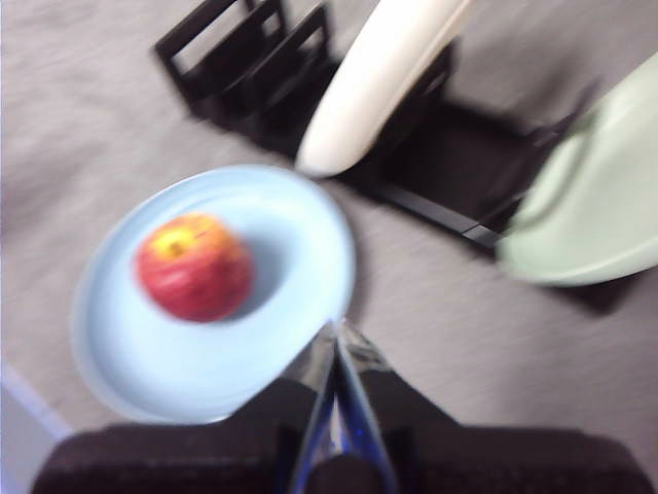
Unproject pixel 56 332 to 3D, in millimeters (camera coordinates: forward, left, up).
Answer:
(357, 216, -67)

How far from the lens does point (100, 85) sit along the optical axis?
0.502 m

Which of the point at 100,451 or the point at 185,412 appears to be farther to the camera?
the point at 185,412

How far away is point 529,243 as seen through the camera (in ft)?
0.985

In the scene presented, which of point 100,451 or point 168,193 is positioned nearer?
point 100,451

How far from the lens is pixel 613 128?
1.075 ft

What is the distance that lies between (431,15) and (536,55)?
0.245 m

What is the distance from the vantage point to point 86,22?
1.869ft

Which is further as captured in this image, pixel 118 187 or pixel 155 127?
pixel 155 127

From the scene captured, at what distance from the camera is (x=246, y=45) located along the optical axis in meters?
0.410

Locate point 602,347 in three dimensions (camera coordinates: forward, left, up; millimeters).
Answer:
(292, -167, -64)

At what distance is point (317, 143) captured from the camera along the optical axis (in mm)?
263

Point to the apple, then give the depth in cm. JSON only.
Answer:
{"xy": [194, 265], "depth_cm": 28.6}

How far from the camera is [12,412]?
33.0 cm

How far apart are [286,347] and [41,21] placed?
563 mm

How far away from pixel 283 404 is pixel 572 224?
0.893 ft

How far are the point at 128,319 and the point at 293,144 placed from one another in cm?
18.8

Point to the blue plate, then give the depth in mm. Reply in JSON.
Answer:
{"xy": [278, 258], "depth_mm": 359}

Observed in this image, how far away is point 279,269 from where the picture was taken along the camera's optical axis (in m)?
0.355
